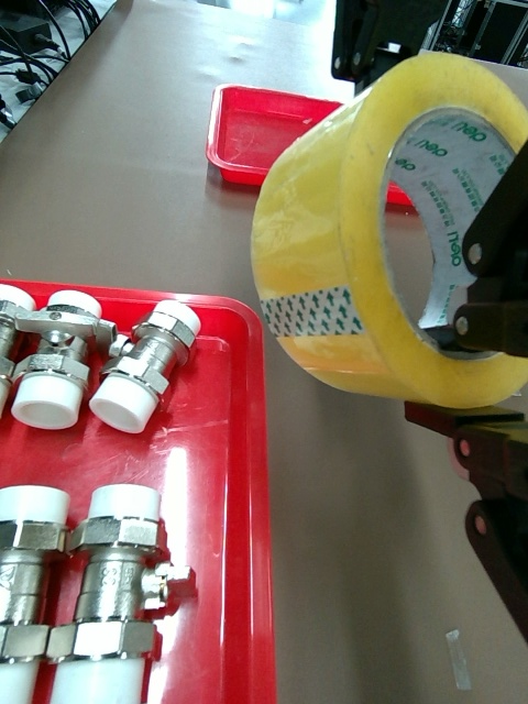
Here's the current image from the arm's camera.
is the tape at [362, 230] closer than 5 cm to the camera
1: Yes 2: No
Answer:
2
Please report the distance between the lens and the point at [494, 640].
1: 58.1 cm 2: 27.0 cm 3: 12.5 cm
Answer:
2
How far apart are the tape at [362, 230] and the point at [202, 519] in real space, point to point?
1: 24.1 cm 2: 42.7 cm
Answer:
1
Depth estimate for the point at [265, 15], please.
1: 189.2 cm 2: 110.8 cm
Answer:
2
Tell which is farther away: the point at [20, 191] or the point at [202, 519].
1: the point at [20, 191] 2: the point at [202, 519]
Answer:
1
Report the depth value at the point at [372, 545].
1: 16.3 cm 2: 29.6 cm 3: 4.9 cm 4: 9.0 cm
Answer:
2
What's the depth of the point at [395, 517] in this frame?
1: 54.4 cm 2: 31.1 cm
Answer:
2
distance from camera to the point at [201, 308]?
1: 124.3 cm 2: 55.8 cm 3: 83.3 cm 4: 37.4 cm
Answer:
4
